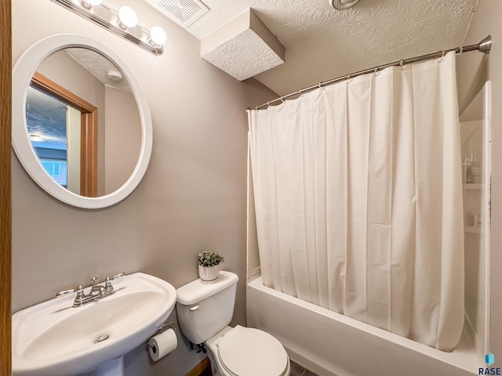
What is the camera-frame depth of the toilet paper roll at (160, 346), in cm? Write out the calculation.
Edges: (149, 352), (177, 336)
Actual span across the line of sight ≈ 16.9 cm
Span in pixels = sqrt((177 - 149)^2 + (352 - 336)^2) = 32 px
Focal length ≈ 200 px
Depth = focal length * actual span / span in pixels = 200 * 16.9 / 32 = 105.6 cm
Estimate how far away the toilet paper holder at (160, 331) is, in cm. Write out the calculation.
Edges: (147, 342), (175, 326)
Actual span across the line of sight ≈ 19.8 cm
Span in pixels = sqrt((175 - 147)^2 + (342 - 326)^2) = 32 px
Depth = focal length * actual span / span in pixels = 200 * 19.8 / 32 = 123.8 cm
